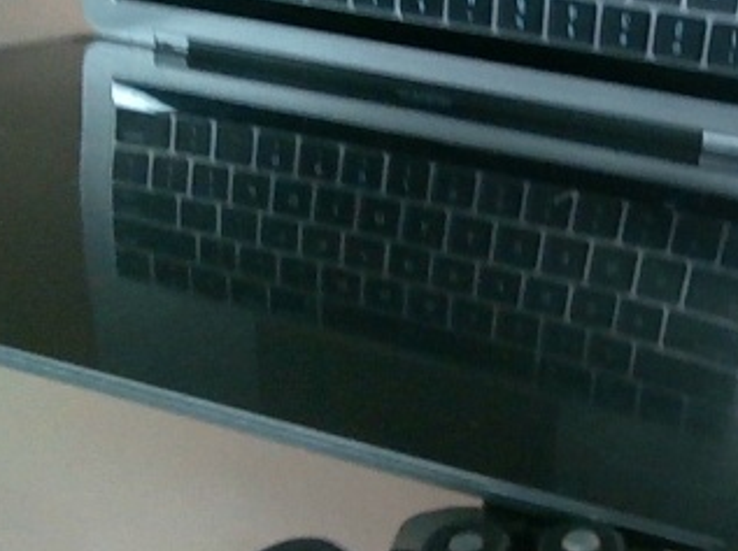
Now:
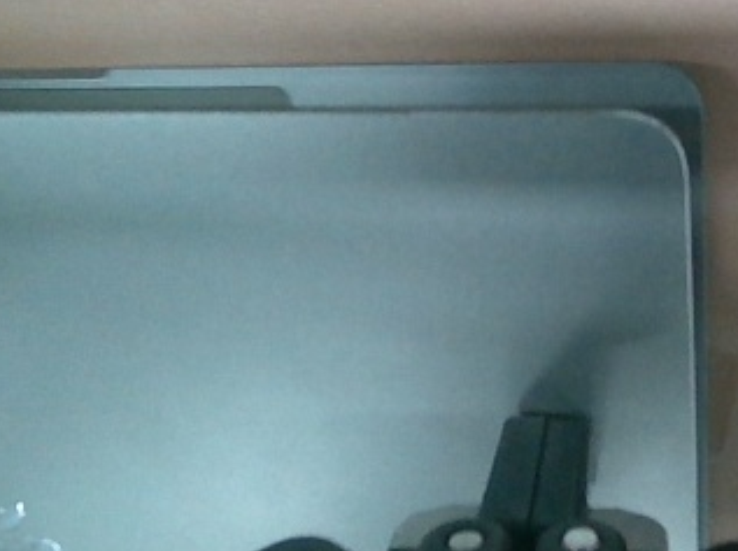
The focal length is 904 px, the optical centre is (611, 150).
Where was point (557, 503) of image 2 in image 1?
on the gripper
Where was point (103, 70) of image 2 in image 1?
out of view
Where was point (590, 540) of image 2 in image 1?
on the gripper
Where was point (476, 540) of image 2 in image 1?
on the gripper
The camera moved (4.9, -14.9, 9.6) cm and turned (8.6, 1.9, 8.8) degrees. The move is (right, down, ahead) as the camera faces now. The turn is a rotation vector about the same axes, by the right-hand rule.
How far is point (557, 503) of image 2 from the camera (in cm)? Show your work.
Match in image 1: it moves with the camera, so can't triangulate
Depth by eye: about 13.1 cm
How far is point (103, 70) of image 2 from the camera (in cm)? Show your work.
Match in image 1: out of view, so can't triangulate
Depth by eye: about 19.4 cm
